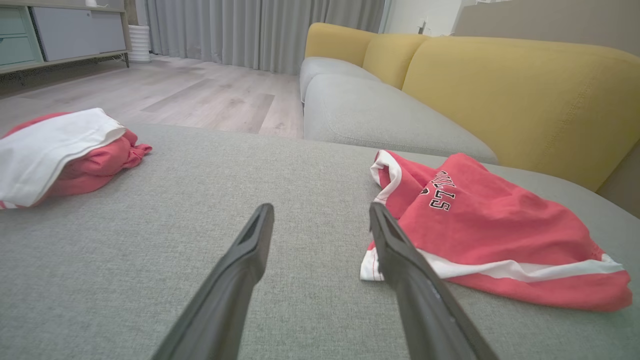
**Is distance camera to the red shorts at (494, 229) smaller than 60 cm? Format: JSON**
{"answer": true}

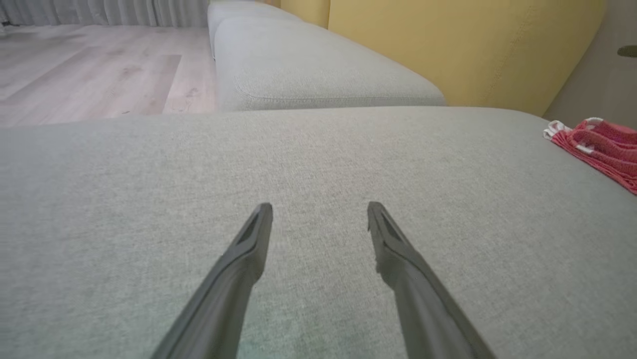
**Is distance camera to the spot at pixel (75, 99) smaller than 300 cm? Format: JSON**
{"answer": true}

